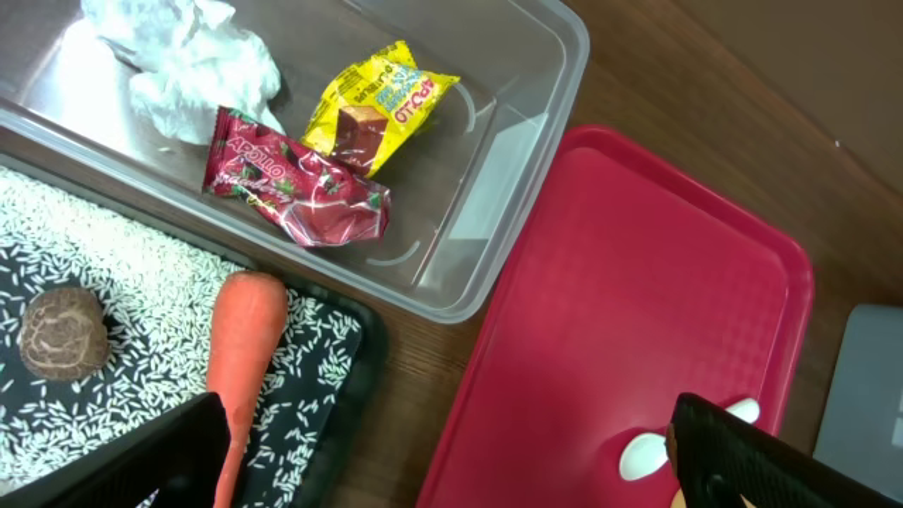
the yellow wrapper at pixel column 384, row 93 measured width	54 millimeters
the red wrapper at pixel column 328, row 205 length	105 millimeters
